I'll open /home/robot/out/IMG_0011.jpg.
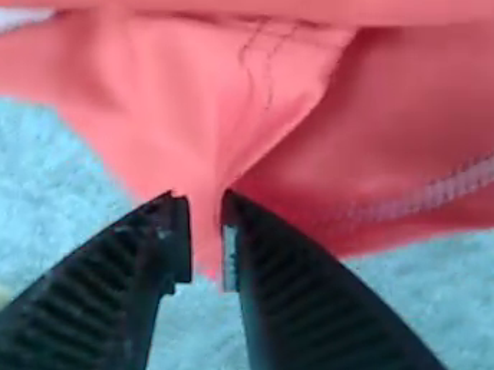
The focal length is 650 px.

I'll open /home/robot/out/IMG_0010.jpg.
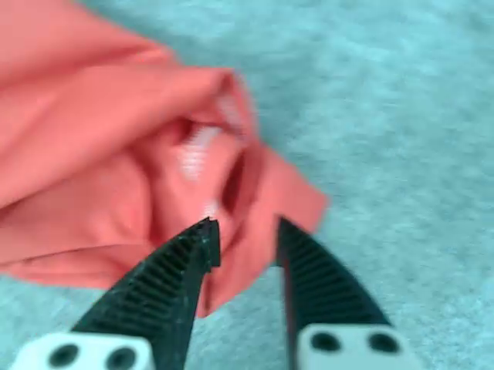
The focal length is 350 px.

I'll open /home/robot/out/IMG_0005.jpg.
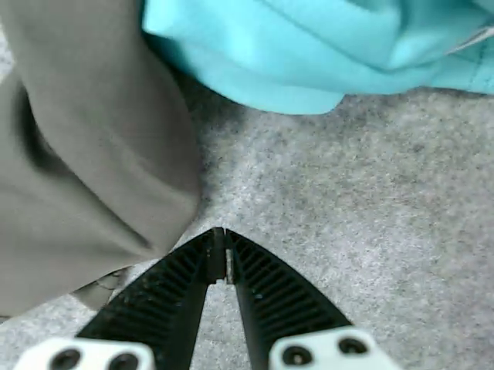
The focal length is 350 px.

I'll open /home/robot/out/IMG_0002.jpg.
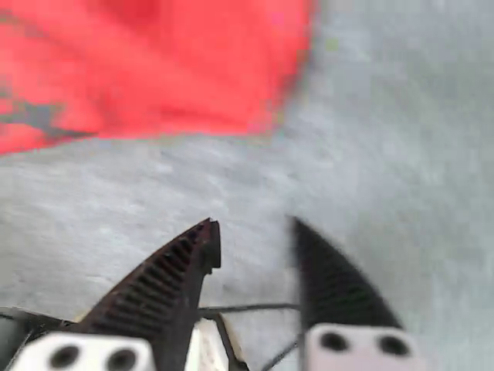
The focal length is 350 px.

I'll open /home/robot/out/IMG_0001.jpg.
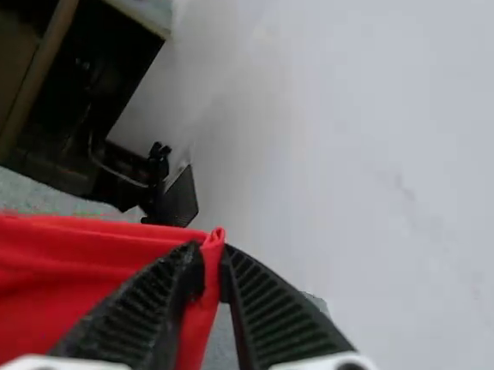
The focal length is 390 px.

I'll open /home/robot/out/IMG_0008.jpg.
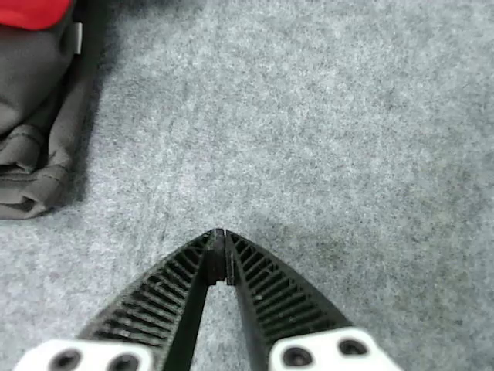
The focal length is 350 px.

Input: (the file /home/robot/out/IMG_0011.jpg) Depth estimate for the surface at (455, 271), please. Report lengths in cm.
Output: Its depth is about 20.8 cm.
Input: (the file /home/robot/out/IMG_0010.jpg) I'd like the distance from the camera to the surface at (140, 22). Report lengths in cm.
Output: The camera is 16.4 cm from the surface at (140, 22).
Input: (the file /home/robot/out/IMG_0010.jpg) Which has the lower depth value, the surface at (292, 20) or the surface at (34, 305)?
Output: The surface at (292, 20) is in front.
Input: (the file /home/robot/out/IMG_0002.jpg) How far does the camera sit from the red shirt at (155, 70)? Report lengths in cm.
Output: About 18.2 cm from the camera.
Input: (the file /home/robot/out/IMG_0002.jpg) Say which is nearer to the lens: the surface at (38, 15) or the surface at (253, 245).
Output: Should be the surface at (38, 15).
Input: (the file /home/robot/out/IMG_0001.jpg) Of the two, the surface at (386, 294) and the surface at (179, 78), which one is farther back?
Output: My answer is the surface at (179, 78).
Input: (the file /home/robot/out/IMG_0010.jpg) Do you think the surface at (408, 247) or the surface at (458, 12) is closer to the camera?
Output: The closer one is the surface at (458, 12).
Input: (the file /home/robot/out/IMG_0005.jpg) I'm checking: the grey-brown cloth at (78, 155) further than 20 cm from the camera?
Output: No
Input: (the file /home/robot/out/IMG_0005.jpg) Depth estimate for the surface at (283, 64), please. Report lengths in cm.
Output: Around 7.9 cm.
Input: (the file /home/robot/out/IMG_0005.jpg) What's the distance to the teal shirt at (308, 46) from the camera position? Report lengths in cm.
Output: Looks like 7.8 cm.
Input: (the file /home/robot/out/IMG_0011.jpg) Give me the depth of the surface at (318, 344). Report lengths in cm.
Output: Looks like 9.5 cm.
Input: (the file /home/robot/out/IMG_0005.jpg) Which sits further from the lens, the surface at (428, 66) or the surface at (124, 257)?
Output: Looks like the surface at (124, 257).
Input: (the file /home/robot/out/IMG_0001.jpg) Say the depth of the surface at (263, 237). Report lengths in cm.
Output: Somewhere near 85.5 cm.
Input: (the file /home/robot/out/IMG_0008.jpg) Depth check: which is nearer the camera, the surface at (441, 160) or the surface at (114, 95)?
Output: It's the surface at (441, 160).
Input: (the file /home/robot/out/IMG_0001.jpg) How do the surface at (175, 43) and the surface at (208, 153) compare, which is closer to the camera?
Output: The surface at (208, 153), I think.
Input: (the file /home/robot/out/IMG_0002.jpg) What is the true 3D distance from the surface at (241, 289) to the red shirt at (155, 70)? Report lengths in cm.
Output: Looks like 15.7 cm.
